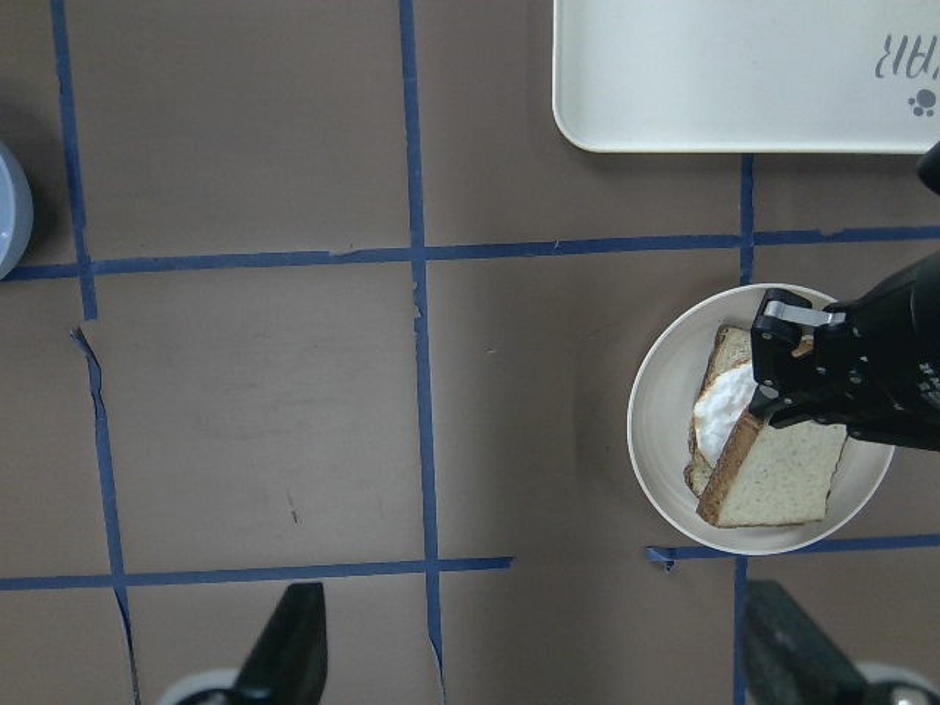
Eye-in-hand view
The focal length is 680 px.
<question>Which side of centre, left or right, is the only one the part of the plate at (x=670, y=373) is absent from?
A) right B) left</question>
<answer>B</answer>
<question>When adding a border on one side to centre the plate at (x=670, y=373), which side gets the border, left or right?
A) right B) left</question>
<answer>A</answer>
